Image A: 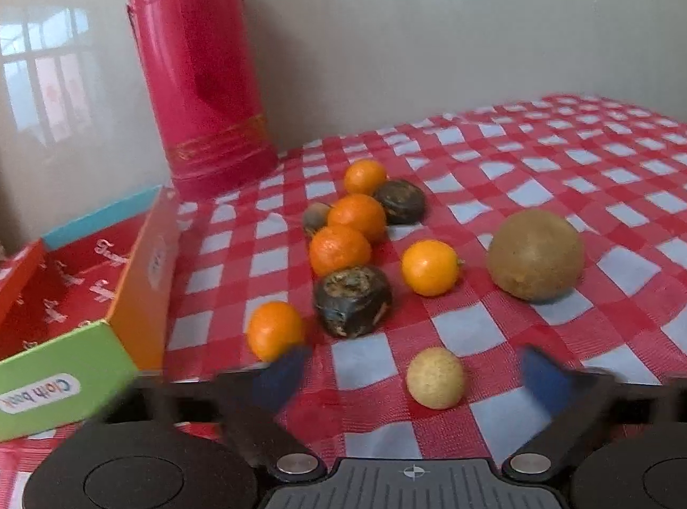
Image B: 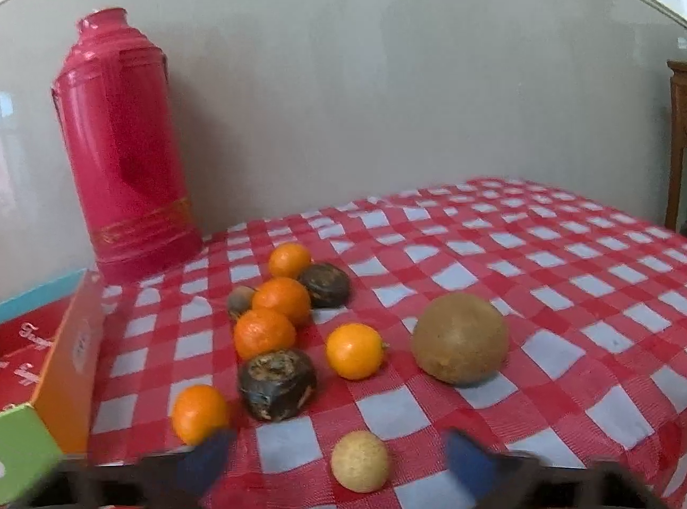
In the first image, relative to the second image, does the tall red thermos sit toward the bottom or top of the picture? top
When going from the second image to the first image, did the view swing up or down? down
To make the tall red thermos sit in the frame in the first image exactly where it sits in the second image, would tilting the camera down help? no
